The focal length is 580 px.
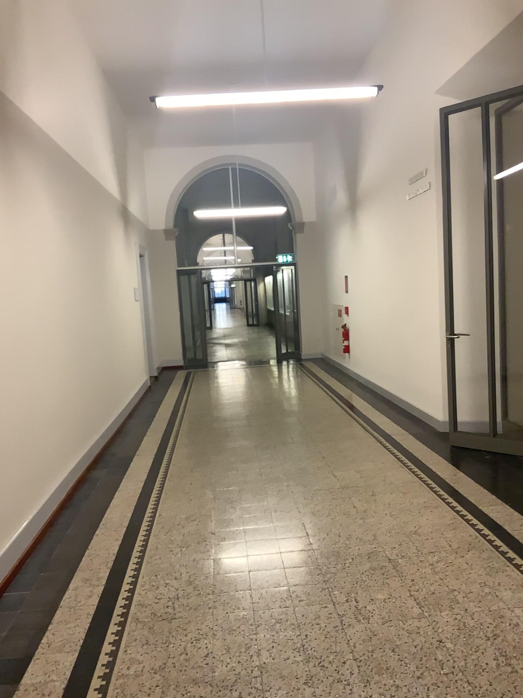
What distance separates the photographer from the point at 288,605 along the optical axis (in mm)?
2877

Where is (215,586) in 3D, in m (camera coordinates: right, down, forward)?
(-0.24, 1.31, 3.10)

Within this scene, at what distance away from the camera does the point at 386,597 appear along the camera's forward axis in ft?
9.49

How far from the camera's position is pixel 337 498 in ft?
14.0

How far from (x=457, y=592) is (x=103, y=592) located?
1.84 m

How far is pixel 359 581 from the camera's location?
307 cm

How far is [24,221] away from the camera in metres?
4.07

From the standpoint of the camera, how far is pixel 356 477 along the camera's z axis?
4.71 m

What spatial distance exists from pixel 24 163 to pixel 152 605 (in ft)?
9.95

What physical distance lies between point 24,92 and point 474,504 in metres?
4.45

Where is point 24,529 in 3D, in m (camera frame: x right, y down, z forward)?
(-1.38, 1.10, 3.41)

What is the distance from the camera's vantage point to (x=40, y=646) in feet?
8.68

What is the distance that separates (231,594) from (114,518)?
1425 millimetres

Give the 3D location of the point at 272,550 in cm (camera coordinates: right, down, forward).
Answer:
(7, 125, 348)

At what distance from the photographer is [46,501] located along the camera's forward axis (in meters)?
4.03

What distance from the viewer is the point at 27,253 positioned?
4.10 meters
